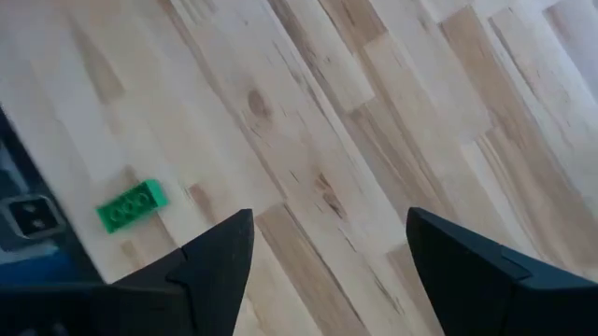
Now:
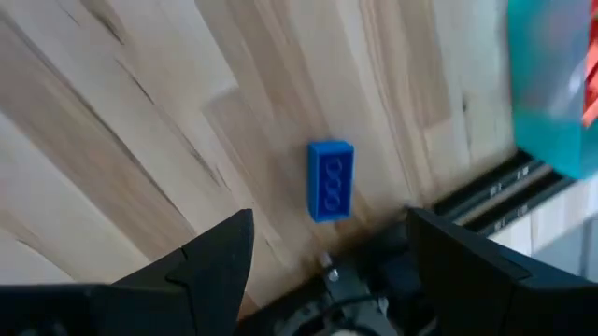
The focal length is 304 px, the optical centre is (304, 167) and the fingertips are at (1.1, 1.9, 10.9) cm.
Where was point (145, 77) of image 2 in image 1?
[354, 237]
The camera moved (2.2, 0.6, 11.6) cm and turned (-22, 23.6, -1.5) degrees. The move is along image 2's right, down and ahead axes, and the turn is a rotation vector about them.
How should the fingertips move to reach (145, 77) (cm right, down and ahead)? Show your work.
Match in image 1: (354, 237)
Lens distortion: small
Corrected for the turn = (354, 237) rotated by (22, -23.6, 1.5) degrees = (225, 117)
Parallax in x = 225 - 145 = 80 px
Pixels from centre = 225 - 304 = -79 px
Depth = (focal length × move right - pixels from centre × move ahead) / parallax = (304 × 2.2 - (-79) × 11.6) / 80 = (668.8 - (-916.4)) / 80 = 1585.2 / 80 = 19.8 cm
Right of the camera ≈ -10.5 cm
Down from the camera ≈ -6.0 cm
Offset = (right, down, depth) - fingertips = (-10.5, -6.0, 19.8) - (1.1, 1.9, 10.9) = (-11.6, -7.9, 8.9) cm
If I closed now, would that point be between the fingertips? no
